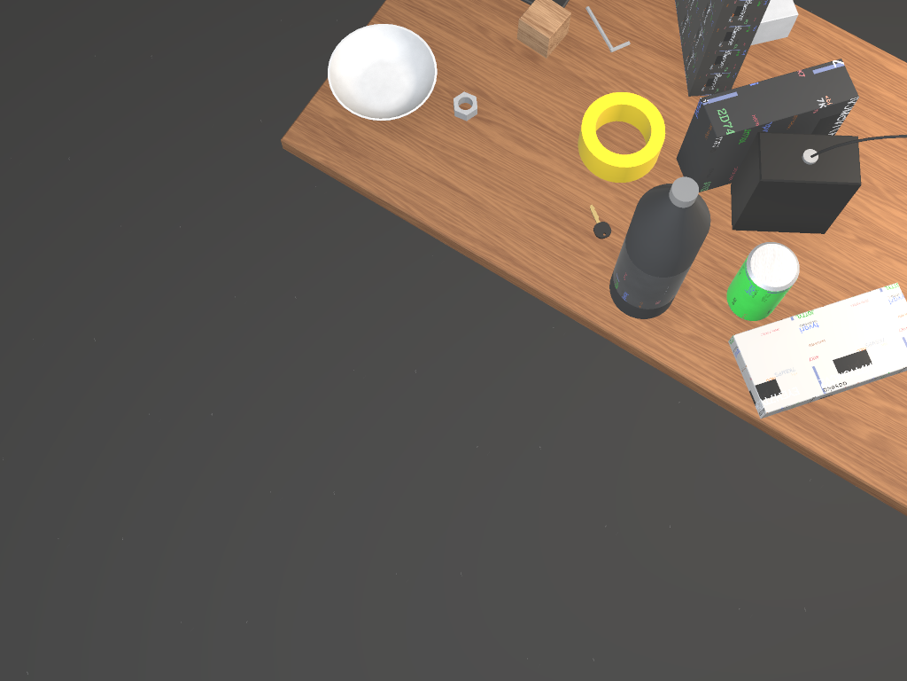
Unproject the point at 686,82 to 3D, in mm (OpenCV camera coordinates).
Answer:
(331, -366, 1717)

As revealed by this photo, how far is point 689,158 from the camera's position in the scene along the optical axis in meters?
1.63

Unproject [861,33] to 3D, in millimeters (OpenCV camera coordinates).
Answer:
(838, -630, 2489)

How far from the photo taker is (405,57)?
1721 mm

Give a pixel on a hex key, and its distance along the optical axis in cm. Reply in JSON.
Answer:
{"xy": [603, 34], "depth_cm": 173.8}

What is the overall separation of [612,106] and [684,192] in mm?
367

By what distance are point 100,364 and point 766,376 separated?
50.24 inches

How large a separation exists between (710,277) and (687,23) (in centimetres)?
36.2

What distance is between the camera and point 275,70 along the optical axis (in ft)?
8.06

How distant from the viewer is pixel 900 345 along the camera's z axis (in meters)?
1.57

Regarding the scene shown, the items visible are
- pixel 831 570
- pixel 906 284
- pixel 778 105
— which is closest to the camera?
pixel 778 105

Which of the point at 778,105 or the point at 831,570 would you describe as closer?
the point at 778,105

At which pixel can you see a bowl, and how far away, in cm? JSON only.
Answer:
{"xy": [382, 72], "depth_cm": 171.9}

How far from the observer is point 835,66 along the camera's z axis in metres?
1.53

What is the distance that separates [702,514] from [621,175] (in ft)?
2.59

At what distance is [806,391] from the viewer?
1.55 metres

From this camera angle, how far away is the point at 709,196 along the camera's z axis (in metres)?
1.67

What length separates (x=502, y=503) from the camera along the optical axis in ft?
7.18

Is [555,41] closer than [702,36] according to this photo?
No
